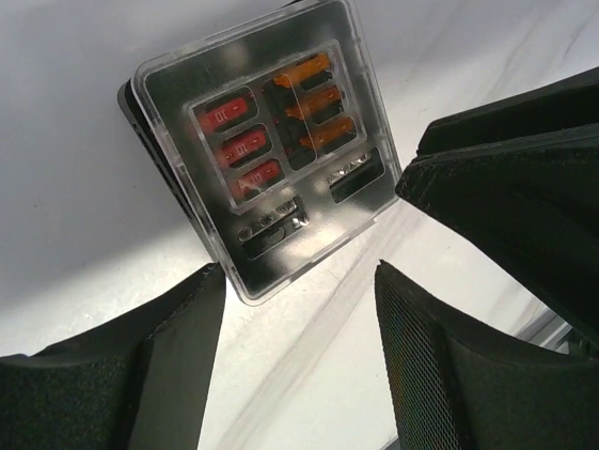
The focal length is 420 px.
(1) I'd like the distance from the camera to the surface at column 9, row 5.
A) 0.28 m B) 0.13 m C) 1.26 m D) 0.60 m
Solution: B
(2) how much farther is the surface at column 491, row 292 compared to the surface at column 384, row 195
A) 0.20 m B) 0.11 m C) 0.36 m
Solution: B
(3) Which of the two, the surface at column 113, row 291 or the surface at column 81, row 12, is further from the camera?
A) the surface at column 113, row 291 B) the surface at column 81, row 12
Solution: A
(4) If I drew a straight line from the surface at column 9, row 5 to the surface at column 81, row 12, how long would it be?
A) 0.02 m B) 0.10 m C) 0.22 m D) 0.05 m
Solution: A
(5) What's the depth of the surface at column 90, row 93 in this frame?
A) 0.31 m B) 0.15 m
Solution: B
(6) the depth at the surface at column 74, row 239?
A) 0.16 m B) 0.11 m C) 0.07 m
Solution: A
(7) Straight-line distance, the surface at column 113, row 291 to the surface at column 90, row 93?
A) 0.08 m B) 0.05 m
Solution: A
